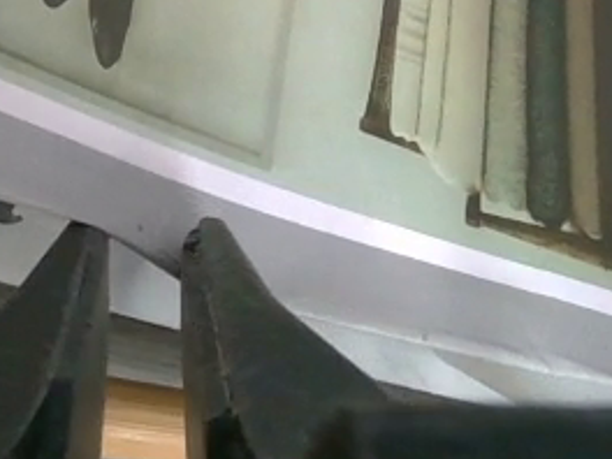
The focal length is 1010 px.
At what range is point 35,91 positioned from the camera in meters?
0.14

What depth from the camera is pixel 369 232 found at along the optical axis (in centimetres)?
17.0

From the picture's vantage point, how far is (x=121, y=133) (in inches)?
5.84

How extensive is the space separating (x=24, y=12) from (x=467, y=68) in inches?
3.41

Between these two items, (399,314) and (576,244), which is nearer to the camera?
(399,314)

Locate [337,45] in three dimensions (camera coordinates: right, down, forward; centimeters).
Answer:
(0.5, -3.2, 17.6)

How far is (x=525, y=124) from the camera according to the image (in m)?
0.20

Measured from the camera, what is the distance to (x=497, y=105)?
19.3 centimetres

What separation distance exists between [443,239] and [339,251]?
0.85 inches

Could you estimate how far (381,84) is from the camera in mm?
179

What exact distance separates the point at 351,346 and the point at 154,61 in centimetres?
5.9

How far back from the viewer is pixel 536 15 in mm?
205

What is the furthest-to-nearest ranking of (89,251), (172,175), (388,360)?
(388,360), (172,175), (89,251)

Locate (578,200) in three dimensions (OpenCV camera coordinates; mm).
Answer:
(50, -6, 197)

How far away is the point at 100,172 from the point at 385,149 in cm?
5.4

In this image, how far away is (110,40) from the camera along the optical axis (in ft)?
0.49

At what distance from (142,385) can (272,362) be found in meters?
0.11

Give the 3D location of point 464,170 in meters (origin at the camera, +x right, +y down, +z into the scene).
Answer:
(0.028, -0.011, 0.185)

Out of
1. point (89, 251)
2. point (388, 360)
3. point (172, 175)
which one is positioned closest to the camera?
point (89, 251)

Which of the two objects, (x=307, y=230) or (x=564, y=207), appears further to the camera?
(x=564, y=207)

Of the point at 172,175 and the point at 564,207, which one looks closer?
the point at 172,175

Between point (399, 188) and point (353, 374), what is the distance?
0.285ft

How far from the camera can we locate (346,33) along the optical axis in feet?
0.58
